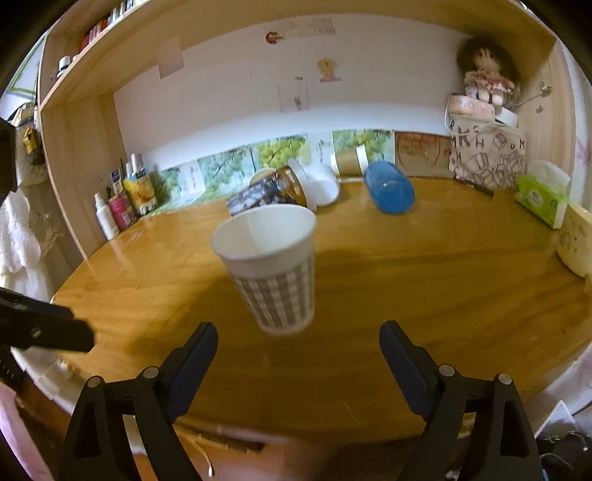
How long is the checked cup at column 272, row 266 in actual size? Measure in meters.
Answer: 0.096 m.
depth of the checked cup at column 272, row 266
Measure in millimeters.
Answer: 127 mm.
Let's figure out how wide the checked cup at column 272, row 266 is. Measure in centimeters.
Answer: 5.7 cm.
